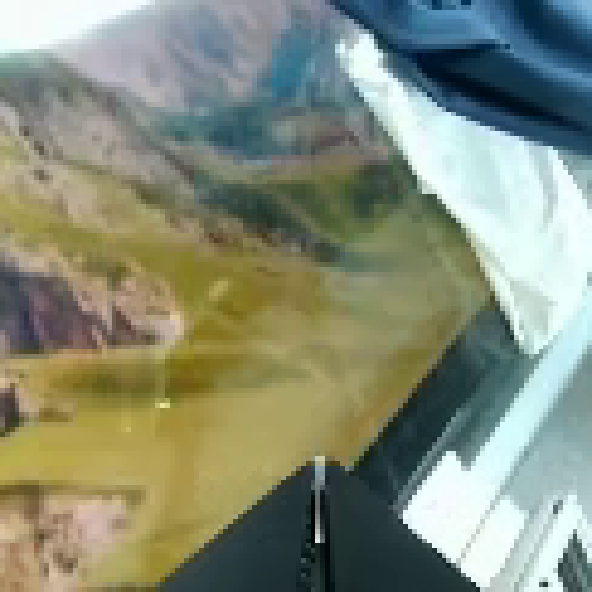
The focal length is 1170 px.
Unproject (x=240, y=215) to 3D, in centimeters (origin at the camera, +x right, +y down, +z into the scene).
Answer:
(-3.4, -4.9, 71.2)

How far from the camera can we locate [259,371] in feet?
2.28

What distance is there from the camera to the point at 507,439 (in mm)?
918

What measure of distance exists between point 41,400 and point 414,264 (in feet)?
1.24

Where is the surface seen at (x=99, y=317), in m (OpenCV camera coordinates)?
(-0.101, 0.011, 0.601)

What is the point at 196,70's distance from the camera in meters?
0.71

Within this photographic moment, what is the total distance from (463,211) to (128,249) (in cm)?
37.1

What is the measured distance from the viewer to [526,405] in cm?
95.6

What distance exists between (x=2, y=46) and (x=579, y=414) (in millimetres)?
642

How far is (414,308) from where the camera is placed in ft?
2.80

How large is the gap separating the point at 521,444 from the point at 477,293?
127 mm

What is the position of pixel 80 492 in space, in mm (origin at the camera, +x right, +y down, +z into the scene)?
(-105, 96, 567)

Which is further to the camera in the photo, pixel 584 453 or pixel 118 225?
pixel 584 453

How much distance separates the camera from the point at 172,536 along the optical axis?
24.04 inches

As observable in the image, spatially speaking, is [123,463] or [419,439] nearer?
[123,463]

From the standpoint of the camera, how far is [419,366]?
2.758 ft

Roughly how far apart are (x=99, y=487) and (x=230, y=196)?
8.36 inches

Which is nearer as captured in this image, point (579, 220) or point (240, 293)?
point (240, 293)

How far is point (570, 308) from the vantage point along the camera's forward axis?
101.2 cm

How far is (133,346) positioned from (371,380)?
0.726 feet

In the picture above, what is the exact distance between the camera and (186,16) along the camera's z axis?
2.342ft
